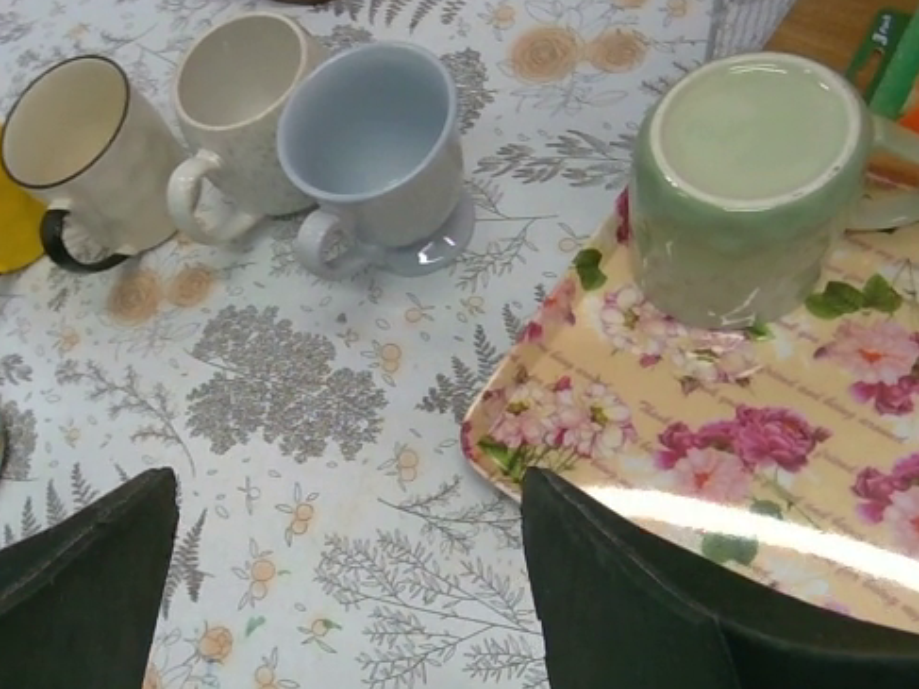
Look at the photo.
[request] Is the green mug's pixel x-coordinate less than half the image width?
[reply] no
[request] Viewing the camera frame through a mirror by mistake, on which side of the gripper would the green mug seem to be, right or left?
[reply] left
